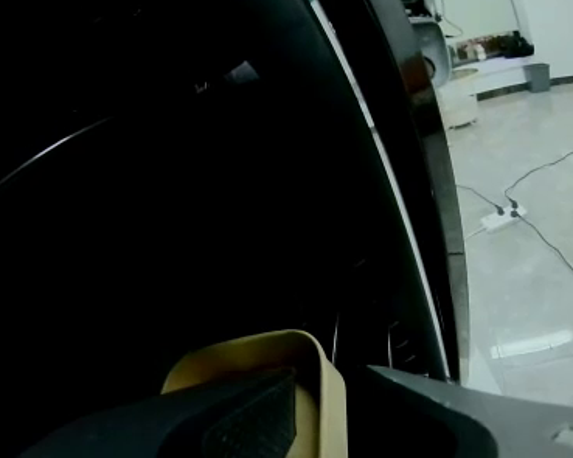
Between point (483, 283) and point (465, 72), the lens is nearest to point (483, 283).
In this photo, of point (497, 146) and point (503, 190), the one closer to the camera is point (503, 190).
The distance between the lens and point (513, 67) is 5.2 ft.
